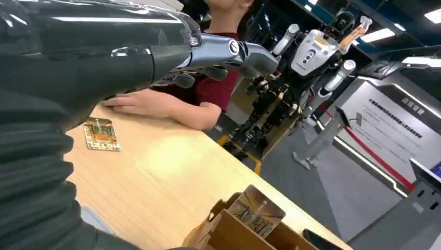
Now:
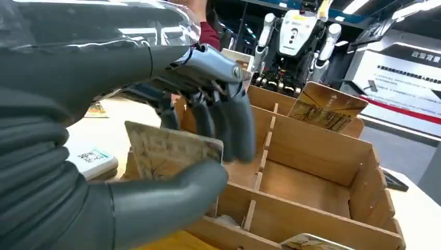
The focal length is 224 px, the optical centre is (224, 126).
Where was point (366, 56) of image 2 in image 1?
[363, 86]
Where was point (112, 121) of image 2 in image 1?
[123, 161]
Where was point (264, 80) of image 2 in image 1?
[266, 86]
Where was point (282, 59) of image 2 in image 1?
[290, 74]
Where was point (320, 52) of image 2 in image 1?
[327, 83]
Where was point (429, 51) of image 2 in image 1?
[418, 102]
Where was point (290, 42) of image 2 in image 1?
[304, 62]
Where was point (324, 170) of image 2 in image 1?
out of view
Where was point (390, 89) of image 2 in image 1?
[371, 123]
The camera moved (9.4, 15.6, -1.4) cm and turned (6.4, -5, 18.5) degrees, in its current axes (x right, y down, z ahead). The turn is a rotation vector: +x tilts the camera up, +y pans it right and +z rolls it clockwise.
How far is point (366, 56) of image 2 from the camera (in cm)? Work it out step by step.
Same point in image 1: (363, 86)
Lens distortion: small
Corrected for the turn = (363, 86) rotated by (-6.4, 5, -18.5) degrees = (370, 63)
Parallax in y = 63 - 56 = 7 px, too small to triangulate
Depth by eye ≈ 504.9 cm
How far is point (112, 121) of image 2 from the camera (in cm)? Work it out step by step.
Same point in image 1: (123, 161)
Lens distortion: small
Corrected for the turn = (123, 161) rotated by (-6.4, 5, -18.5) degrees = (163, 213)
Parallax in y = 213 - 121 = 92 px
Pixels from centre = 213 - 126 = 87 px
Depth = (focal length × move down - pixels from centre × move ahead) / parallax = (224 × 15.6 - 87 × (-1.4)) / 92 = (3494.4 - (-121.8)) / 92 = 3616.2 / 92 = 39.3 cm
